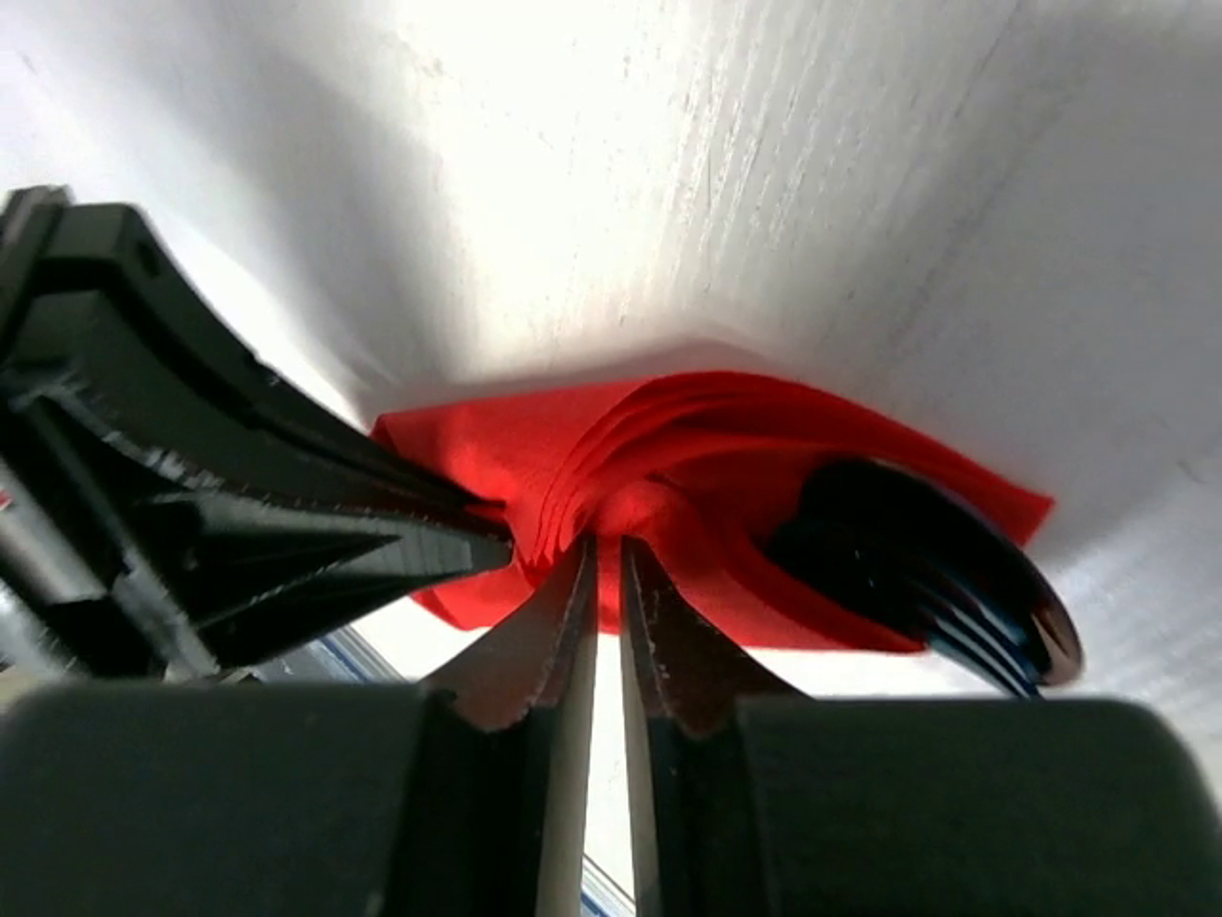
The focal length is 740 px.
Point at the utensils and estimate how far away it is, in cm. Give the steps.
Location: (934, 566)
Edge pixels: (802, 495), (1082, 663)
Apparent size = √((1082 - 802)² + (663 - 495)²) = 327 px
Physical size ≈ 4.8 cm
Depth = focal length × physical size / apparent size = 740 × 4.8 / 327 = 10.9 cm
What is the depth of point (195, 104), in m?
0.20
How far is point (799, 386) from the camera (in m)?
0.12
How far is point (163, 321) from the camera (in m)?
0.13
